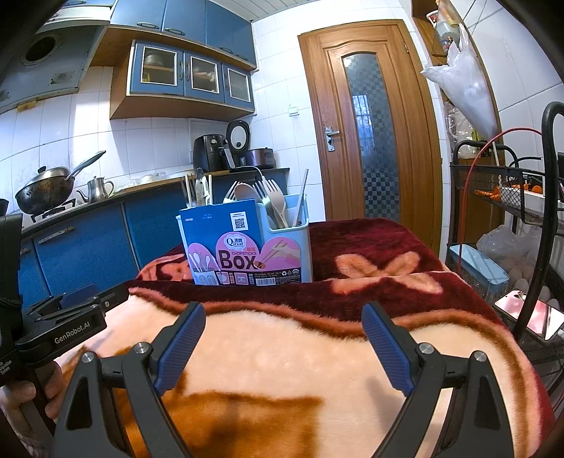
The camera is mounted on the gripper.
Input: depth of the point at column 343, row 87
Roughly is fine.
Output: Approximately 1.17 m.
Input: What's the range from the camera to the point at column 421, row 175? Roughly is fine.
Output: 1.16 m.
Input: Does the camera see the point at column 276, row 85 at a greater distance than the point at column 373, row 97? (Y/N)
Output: Y
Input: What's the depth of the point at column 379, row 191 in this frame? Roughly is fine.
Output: The point at column 379, row 191 sits about 1.34 m away.
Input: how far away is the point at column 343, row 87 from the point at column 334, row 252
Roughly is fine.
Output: They're about 1.41 m apart.
